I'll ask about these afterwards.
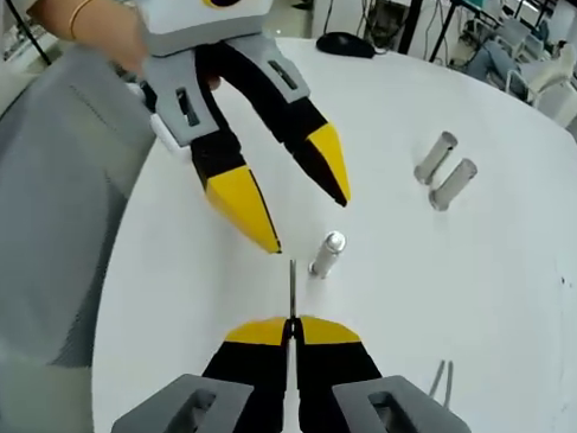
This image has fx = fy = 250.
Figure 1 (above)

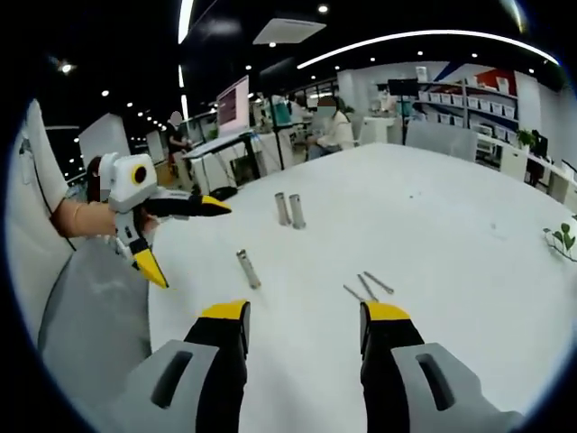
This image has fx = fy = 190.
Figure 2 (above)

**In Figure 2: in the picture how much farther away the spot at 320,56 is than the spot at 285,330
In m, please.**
The spot at 320,56 is farther by 3.548 m.

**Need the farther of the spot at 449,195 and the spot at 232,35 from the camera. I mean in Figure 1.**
The spot at 449,195 is the farther one.

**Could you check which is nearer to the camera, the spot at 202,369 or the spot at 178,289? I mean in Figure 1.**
Pretty sure it's the spot at 202,369.

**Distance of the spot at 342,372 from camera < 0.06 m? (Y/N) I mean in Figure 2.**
N.

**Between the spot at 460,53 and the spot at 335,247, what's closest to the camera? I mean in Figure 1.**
The spot at 335,247 sits closer.

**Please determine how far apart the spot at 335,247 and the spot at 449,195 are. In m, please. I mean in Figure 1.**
~0.154 m

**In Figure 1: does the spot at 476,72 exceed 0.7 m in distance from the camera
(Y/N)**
Y.

